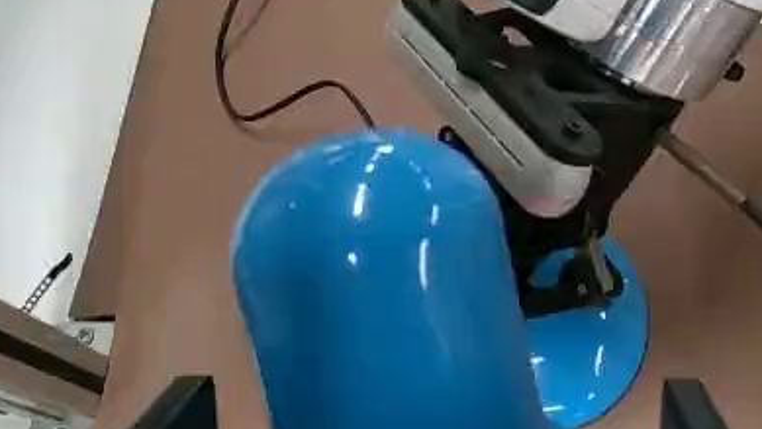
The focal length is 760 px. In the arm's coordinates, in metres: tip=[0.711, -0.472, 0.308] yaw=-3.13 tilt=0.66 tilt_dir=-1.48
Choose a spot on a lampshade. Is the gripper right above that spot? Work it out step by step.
Lampshade: at (414, 388)
Spot straight below the gripper: (443, 390)
Offset right in the image: about -0.003 m
Offset up in the image: about -0.004 m
Image right, in the arm's axes = (cos(yaw), sin(yaw)) = (cos(-3.13), sin(-3.13)) = (-1.000, -0.012)
Image up, in the arm's axes = (-sin(yaw), cos(yaw)) = (0.012, -1.000)
Move = offset right * image right + offset up * image up = -0.003 * (-1.000, -0.012) + (-0.004) * (0.012, -1.000) = (0.003, 0.004) m
Target = tip + move = (0.711, -0.472) + (0.003, 0.004) = (0.714, -0.468) m
Length of the move = sqrt(0.003^2 + 0.004^2) = 0.005 m
Lined up (within 0.02 m)? 0.005 < 0.02, so yes
